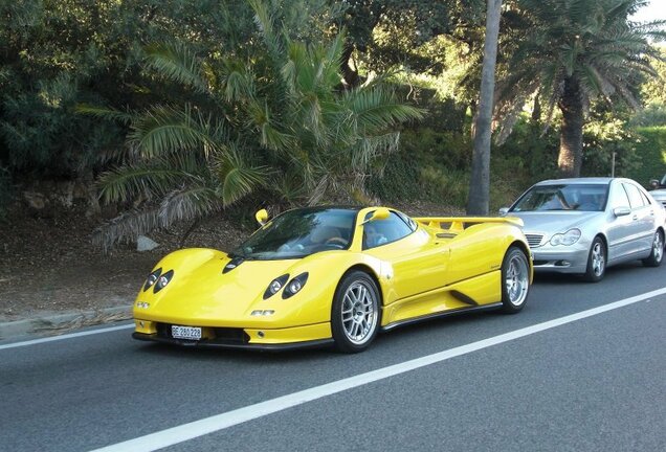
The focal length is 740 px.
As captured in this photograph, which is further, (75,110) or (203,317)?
(75,110)

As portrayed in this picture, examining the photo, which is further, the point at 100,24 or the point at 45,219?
the point at 45,219

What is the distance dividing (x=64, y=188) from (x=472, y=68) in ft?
48.6

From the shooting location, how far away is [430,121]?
25922mm

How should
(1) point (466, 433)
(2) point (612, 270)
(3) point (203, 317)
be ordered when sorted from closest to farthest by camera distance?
1. (1) point (466, 433)
2. (3) point (203, 317)
3. (2) point (612, 270)

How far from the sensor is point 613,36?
64.3ft

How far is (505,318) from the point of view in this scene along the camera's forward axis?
328 inches

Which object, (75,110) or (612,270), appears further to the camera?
(612,270)

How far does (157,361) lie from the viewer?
629cm

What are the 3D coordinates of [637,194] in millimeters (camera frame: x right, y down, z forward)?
(5287, -555, 12812)

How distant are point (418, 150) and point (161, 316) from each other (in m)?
18.4

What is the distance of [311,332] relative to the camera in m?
6.08

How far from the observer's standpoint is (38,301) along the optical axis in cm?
898

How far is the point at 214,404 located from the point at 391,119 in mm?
7279

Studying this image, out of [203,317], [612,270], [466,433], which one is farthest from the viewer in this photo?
[612,270]

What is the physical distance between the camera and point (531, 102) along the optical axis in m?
24.4

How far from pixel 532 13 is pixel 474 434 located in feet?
59.0

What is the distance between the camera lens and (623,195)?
1221 cm

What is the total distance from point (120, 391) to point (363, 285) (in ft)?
7.48

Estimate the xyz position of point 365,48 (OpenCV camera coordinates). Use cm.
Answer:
(93, -503, 2088)

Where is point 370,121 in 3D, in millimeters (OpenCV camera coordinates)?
(571, -1601, 11328)

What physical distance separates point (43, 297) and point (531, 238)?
680cm

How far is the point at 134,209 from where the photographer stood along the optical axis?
419 inches
